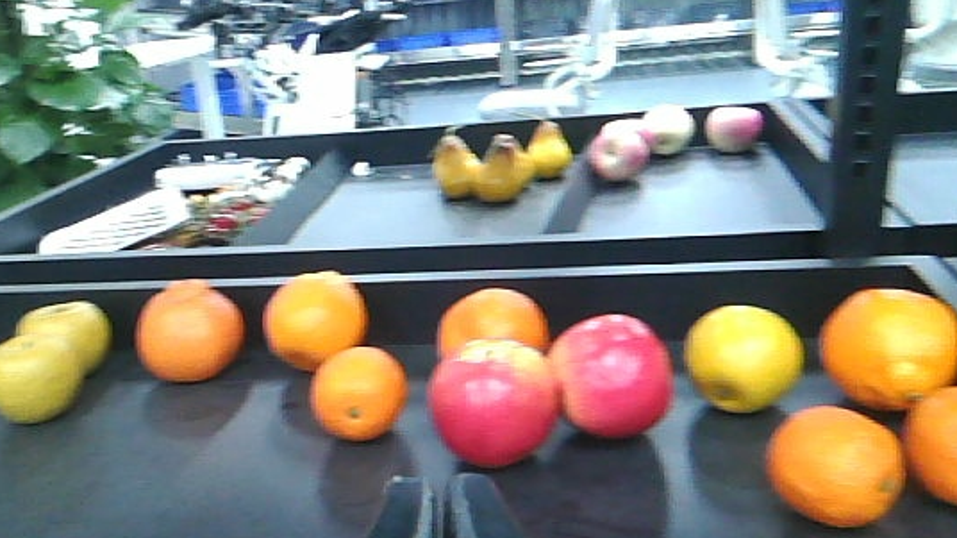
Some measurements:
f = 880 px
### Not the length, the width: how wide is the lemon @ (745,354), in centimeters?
8.6 cm

